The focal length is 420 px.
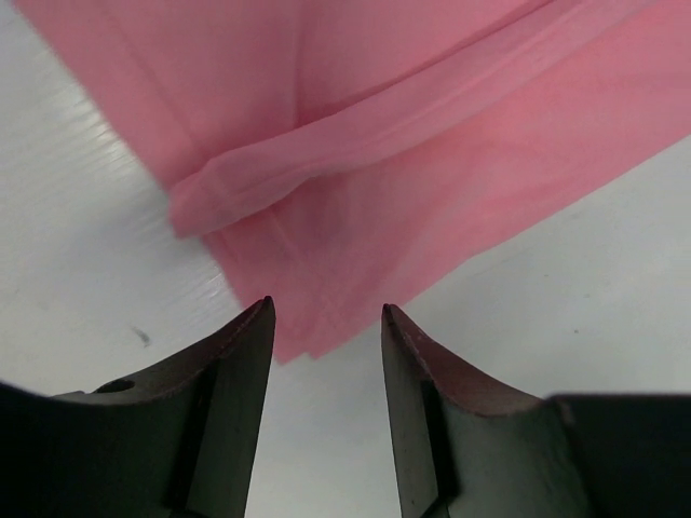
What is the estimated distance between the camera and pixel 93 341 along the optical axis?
0.611 feet

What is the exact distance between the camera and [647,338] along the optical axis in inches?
10.79

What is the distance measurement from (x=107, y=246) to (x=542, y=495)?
0.588ft

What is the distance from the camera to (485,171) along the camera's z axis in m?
0.20

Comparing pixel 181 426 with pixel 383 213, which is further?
pixel 383 213

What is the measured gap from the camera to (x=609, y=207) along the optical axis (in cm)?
22.6

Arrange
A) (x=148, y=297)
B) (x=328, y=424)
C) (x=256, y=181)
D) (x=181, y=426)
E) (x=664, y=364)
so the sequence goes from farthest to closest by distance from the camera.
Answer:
1. (x=664, y=364)
2. (x=328, y=424)
3. (x=148, y=297)
4. (x=256, y=181)
5. (x=181, y=426)

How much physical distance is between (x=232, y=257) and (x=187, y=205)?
0.114 ft

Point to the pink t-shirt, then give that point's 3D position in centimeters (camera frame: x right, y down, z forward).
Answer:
(432, 163), at (4.0, -4.5, 19.2)

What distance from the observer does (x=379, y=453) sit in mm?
256

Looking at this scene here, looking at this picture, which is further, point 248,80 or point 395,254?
point 395,254

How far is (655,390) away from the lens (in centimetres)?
29.8

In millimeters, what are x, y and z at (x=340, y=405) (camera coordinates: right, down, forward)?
(-2, 79, 234)

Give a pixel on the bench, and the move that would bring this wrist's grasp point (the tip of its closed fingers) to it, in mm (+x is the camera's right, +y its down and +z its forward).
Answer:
[86, 248], offset (-99, -23, 21)

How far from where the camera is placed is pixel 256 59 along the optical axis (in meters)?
0.16

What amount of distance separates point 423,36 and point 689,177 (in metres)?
0.18

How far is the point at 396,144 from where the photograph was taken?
185 millimetres

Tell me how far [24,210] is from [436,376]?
166 mm

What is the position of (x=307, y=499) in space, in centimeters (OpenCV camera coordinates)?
(-2.2, 14.5, 25.6)
